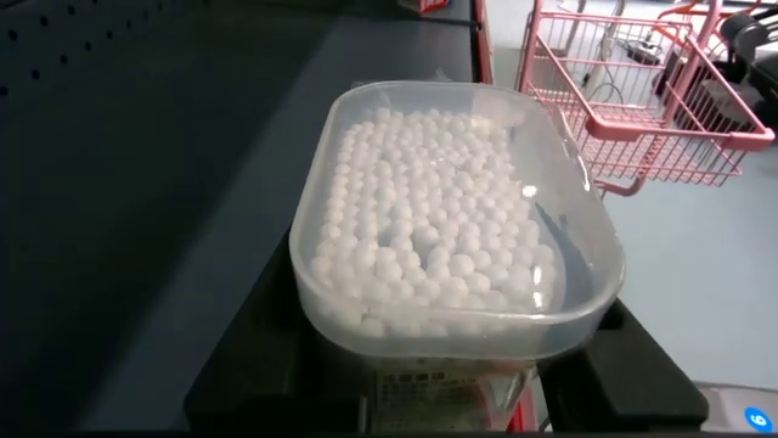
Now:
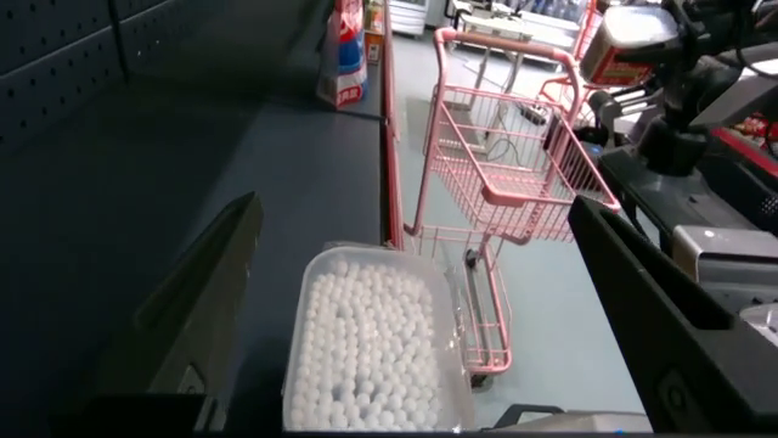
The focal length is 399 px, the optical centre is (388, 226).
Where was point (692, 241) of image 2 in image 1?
out of view
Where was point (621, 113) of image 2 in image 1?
[767, 40]
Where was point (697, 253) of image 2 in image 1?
out of view
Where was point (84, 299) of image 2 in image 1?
[157, 184]
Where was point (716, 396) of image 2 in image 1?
on the gripper
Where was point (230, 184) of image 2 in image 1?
[305, 83]
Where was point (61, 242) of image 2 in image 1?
[138, 134]
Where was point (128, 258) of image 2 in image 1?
[200, 148]
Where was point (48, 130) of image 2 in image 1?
[132, 42]
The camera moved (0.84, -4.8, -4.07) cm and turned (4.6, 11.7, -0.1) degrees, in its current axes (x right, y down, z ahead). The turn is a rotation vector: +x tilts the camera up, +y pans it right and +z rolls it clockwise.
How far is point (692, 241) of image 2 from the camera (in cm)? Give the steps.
In image 1: out of view, so can't triangulate
Depth ~ 47.2 cm
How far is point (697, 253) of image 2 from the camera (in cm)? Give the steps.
In image 1: out of view, so can't triangulate
Depth ~ 45.7 cm
